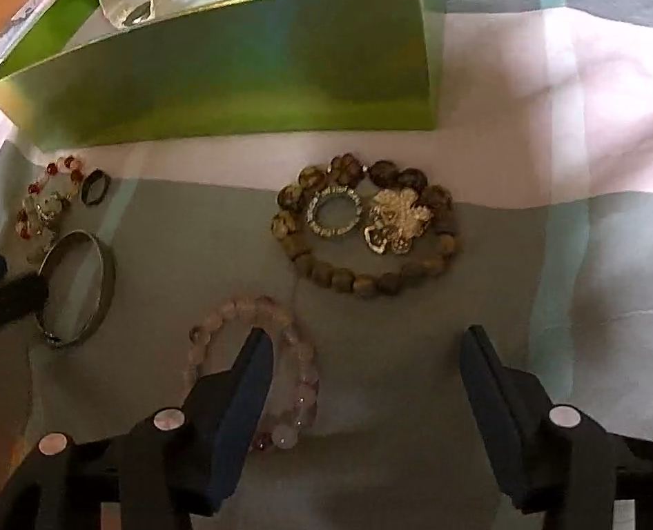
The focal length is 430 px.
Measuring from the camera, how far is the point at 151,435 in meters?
0.074

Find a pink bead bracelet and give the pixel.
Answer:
[306, 364]

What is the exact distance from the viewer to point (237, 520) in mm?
122

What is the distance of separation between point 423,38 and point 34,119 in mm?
236

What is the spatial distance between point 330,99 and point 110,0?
0.258 metres

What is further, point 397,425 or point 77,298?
point 77,298

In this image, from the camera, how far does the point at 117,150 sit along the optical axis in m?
0.220

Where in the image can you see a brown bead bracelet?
[368, 228]

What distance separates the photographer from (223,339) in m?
0.151

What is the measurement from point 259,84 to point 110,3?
235mm

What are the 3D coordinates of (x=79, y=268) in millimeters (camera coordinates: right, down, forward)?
(-127, 4, 191)

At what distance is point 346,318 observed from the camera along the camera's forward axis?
0.142m

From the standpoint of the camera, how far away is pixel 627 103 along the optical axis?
14.2cm

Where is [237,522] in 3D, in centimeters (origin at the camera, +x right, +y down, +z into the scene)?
(-3.2, 8.6, 12.2)

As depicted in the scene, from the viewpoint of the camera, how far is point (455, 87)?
0.561ft

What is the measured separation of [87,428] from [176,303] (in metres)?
0.070

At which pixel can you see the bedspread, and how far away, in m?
[651,192], 0.123 m

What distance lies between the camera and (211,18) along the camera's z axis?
129mm

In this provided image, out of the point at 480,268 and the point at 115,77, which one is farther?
the point at 115,77

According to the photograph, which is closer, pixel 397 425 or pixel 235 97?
pixel 397 425
